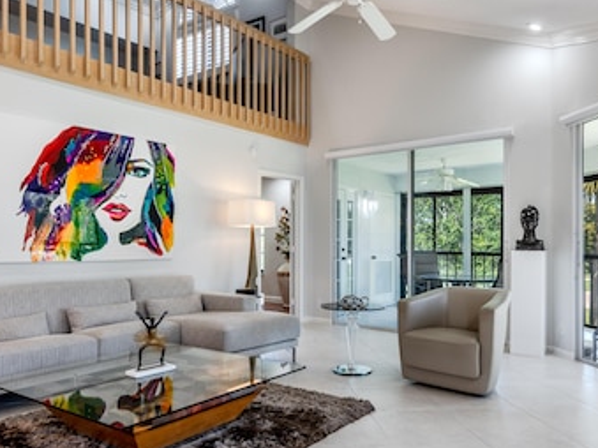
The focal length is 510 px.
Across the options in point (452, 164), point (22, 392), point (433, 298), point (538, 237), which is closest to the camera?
point (22, 392)

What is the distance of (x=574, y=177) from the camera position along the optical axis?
4822 mm

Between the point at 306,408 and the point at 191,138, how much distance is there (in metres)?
3.63

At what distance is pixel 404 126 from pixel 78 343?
4.38m

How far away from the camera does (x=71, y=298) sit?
14.8 ft

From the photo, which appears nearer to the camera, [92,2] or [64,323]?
[64,323]

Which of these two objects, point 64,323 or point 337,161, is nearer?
point 64,323

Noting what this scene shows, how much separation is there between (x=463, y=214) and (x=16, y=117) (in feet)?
15.0

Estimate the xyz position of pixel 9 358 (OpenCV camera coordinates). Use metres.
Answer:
(-1.86, 0.88, 3.42)

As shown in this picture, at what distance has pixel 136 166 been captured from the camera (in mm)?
5347

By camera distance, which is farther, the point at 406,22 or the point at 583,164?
the point at 406,22

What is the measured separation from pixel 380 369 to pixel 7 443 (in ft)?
9.19

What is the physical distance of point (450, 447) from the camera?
270 cm

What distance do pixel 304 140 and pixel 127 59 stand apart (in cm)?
269

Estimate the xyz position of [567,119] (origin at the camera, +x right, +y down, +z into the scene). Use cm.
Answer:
(263, -102, 484)

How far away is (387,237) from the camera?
21.8 feet

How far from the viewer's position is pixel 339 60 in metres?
7.03

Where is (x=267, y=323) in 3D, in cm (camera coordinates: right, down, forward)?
(-27, 91, 459)

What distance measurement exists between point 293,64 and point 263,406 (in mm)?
5137

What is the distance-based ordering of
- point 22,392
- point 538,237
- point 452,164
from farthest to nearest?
point 452,164, point 538,237, point 22,392

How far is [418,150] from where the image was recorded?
6266 millimetres

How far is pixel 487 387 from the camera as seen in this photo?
140 inches

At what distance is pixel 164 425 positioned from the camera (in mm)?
2495
